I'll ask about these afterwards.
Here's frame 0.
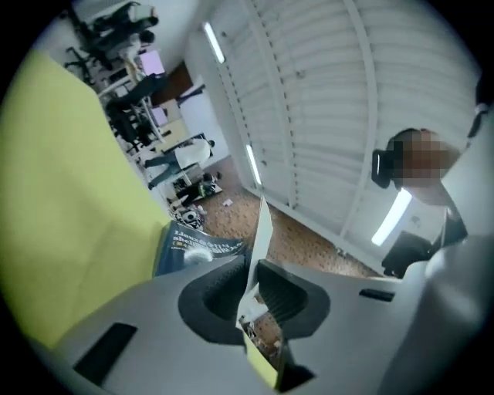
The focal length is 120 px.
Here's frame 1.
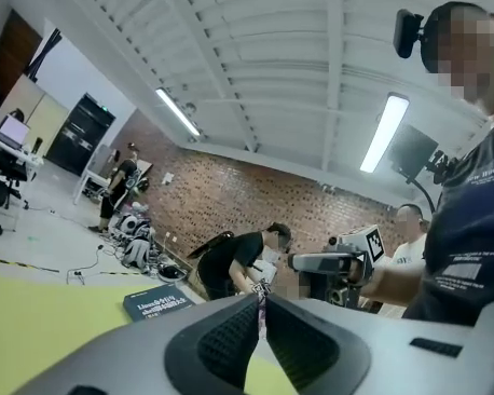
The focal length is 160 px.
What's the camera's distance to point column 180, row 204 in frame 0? ~2.90 m
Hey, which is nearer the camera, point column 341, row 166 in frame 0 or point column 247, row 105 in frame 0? point column 341, row 166 in frame 0
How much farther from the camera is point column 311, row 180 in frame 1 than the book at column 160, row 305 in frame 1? ~2.41 m
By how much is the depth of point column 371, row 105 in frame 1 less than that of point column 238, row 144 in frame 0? 2.29 m
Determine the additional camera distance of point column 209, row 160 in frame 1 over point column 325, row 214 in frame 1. ~1.36 m
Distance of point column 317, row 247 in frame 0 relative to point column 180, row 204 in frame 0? ~3.55 m
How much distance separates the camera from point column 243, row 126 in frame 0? ~3.18 m
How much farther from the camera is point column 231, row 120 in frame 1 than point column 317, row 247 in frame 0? 0.87 m
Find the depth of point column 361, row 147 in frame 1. ~2.09 m
